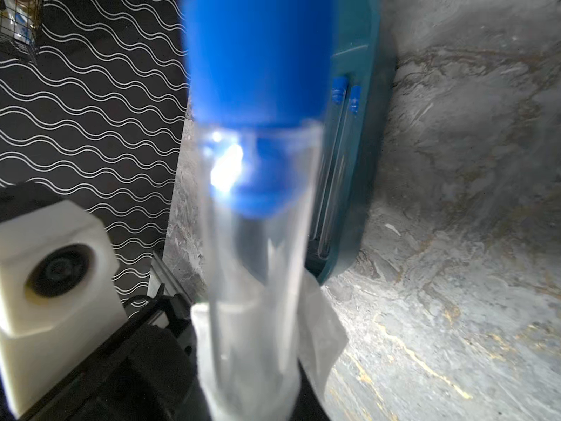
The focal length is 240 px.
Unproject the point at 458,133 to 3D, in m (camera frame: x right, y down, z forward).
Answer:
(0.130, -0.054, 0.190)

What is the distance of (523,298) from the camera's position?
16.3cm

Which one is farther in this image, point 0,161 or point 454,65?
point 0,161

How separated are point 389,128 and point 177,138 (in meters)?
0.556

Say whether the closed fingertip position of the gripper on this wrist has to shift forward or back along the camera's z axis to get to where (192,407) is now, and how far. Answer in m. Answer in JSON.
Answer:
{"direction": "back", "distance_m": 0.032}

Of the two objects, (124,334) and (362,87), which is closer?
(124,334)

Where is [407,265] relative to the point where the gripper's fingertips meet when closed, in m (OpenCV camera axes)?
(0.112, -0.007, 0.111)

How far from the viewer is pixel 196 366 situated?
7.3 centimetres

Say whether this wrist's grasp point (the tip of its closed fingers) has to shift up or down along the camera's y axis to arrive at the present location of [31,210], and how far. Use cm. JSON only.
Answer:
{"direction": "up", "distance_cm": 4.9}

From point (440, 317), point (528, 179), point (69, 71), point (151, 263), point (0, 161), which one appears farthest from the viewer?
point (151, 263)

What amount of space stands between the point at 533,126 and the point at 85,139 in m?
0.676

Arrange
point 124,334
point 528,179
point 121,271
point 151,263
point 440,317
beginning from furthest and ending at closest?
point 151,263
point 121,271
point 440,317
point 528,179
point 124,334

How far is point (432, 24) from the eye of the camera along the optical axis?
206 millimetres

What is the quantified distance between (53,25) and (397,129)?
0.635m

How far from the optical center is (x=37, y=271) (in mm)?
67

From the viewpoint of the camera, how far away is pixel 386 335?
213 millimetres

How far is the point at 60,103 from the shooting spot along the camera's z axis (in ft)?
1.423

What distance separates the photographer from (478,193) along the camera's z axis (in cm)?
18.0

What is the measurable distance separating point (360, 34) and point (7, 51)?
1.828 ft

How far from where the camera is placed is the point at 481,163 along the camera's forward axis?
0.180 metres

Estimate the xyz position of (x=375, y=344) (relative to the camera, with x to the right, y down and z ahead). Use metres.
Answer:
(0.081, 0.109, 0.218)

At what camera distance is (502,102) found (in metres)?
0.175

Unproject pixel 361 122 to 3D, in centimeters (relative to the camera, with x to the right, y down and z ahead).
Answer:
(5.5, -5.8, 17.2)

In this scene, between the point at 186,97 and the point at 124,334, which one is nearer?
the point at 124,334

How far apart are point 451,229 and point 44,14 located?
2.329ft

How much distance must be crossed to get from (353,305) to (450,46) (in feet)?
0.705

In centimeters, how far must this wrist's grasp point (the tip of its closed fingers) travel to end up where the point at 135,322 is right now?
6.9
